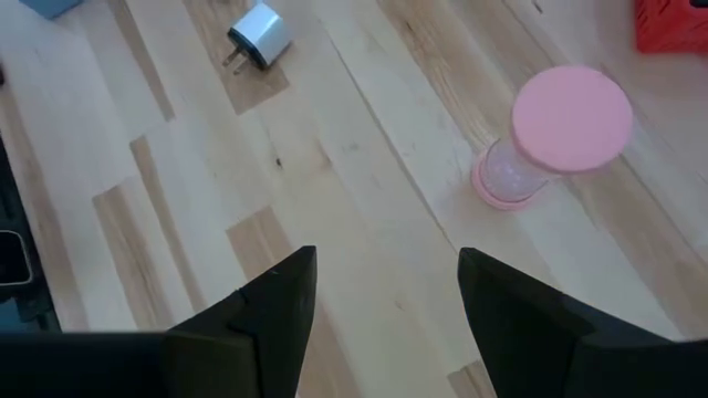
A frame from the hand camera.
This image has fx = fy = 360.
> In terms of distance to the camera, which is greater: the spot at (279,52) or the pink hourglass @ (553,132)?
The more distant is the spot at (279,52).
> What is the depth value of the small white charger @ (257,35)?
Looks like 0.247 m.
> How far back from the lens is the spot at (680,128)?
The depth is 0.225 m.
